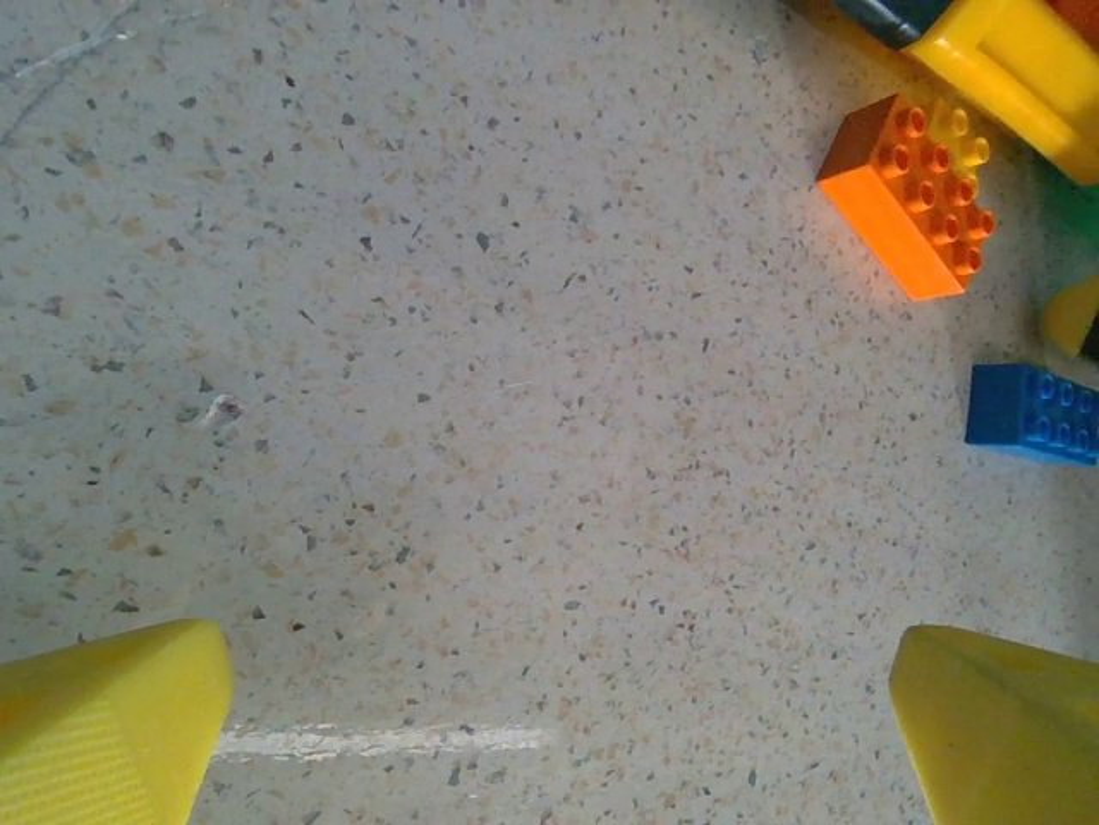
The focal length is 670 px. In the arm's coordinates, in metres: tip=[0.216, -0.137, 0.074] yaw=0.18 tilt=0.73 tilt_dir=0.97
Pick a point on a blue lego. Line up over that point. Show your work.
Blue lego: pixel (1027, 413)
Where the gripper would land: (404, 572)
Gap right in the picture ≈ 0.232 m
Gap up in the picture ≈ 0.036 m
Picture right, in the arm's axes = (cos(yaw), sin(yaw)) = (cos(0.18), sin(0.18)) = (0.984, 0.179)
Picture up, in the arm's axes = (-sin(yaw), cos(yaw)) = (-0.179, 0.984)
Move = gap right × picture right + gap up × picture up = 0.232 × (0.984, 0.179) + 0.036 × (-0.179, 0.984) = (0.222, 0.077) m
New position = tip + move = (0.216, -0.137) + (0.222, 0.077) = (0.438, -0.060) m
Length of the move = √(0.222² + 0.077²) = 0.235 m
Lined up already (within 0.02 m)? 0.235 ≥ 0.02, so no
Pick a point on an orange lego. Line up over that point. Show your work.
Orange lego: pixel (886, 176)
Where the gripper would land: (404, 572)
Gap right in the picture ≈ 0.146 m
Gap up in the picture ≈ 0.109 m
Picture right, in the arm's axes = (cos(yaw), sin(yaw)) = (cos(0.18), sin(0.18)) = (0.984, 0.179)
Picture up, in the arm's axes = (-sin(yaw), cos(yaw)) = (-0.179, 0.984)
Move = gap right × picture right + gap up × picture up = 0.146 × (0.984, 0.179) + 0.109 × (-0.179, 0.984) = (0.124, 0.133) m
New position = tip + move = (0.216, -0.137) + (0.124, 0.133) = (0.340, -0.004) m
Length of the move = √(0.124² + 0.133²) = 0.182 m
Lined up already (within 0.02 m)? 0.182 ≥ 0.02, so no
